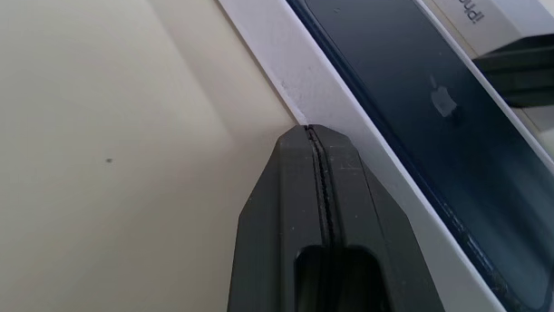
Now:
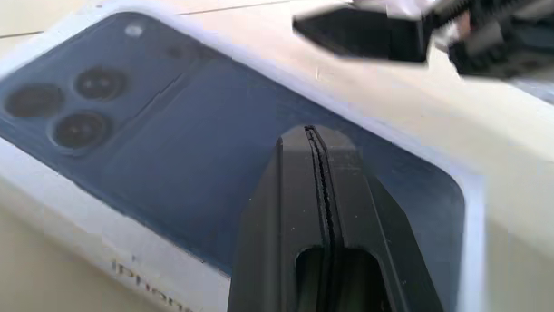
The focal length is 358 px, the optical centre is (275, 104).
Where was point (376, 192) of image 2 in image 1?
on the gripper
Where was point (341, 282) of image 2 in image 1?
on the gripper
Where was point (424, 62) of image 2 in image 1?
out of view
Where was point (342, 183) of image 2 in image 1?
on the gripper
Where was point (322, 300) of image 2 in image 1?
on the gripper
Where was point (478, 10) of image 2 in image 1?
out of view
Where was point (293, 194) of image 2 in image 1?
on the gripper
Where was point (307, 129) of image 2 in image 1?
on the gripper
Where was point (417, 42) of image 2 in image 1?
out of view
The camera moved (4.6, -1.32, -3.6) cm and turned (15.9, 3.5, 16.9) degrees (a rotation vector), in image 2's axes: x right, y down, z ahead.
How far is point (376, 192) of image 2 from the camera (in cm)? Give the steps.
Same point in image 1: it moves with the camera, so can't triangulate
Depth ≈ 6.8 cm
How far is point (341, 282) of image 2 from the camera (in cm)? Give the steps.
Same point in image 1: it moves with the camera, so can't triangulate
Depth ≈ 5.9 cm
